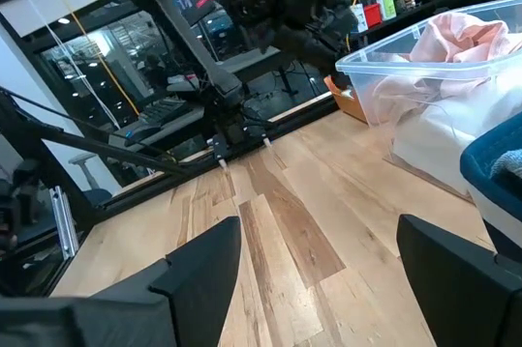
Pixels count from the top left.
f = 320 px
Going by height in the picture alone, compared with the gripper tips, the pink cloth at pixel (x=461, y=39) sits higher.
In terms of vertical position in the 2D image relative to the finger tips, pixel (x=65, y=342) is further down.
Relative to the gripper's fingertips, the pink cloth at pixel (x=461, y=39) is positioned 7in right, 3in up and 11in forward.
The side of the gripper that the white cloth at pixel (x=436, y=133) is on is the right.
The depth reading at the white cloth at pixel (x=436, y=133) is 12in.
